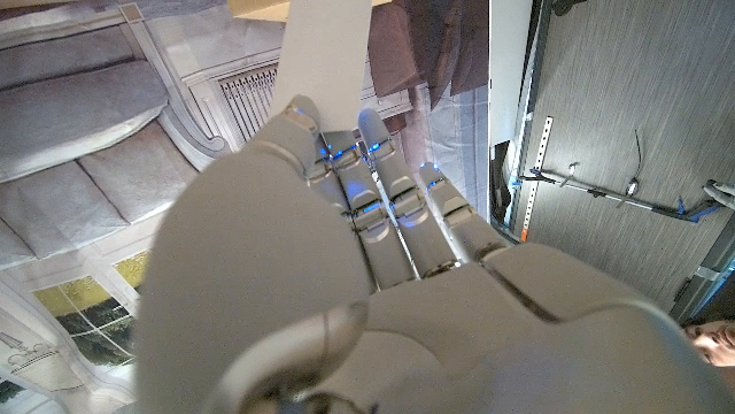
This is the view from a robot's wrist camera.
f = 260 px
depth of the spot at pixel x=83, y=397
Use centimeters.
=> about 70.3 cm
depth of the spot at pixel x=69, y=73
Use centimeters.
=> about 46.5 cm
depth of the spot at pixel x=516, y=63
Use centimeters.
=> about 162.9 cm
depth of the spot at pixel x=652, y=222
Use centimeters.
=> about 125.9 cm
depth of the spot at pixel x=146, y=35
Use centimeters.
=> about 47.9 cm
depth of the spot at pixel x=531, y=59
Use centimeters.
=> about 158.5 cm
